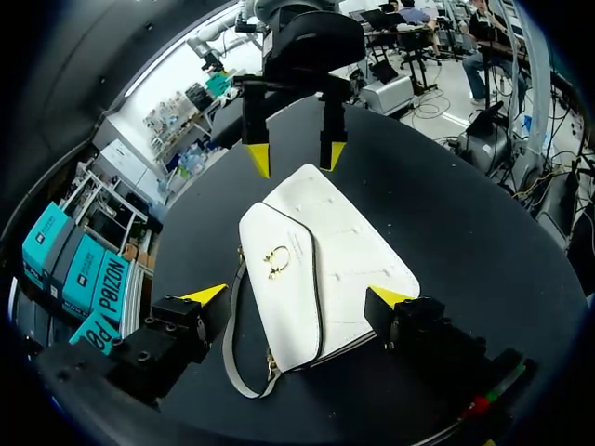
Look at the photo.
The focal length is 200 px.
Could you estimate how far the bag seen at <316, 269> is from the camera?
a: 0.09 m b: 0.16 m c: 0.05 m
b
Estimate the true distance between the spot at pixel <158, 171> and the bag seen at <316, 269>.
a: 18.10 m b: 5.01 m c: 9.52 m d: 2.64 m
b
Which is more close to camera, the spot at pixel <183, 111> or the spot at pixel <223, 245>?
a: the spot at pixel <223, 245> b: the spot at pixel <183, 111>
a
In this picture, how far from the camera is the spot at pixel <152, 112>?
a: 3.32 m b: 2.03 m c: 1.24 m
a
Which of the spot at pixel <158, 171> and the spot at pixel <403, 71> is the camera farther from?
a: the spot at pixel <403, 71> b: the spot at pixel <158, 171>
b
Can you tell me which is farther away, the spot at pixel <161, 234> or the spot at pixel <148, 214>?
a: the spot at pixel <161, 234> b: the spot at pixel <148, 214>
b
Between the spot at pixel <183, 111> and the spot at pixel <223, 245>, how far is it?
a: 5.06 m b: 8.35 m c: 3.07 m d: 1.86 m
a
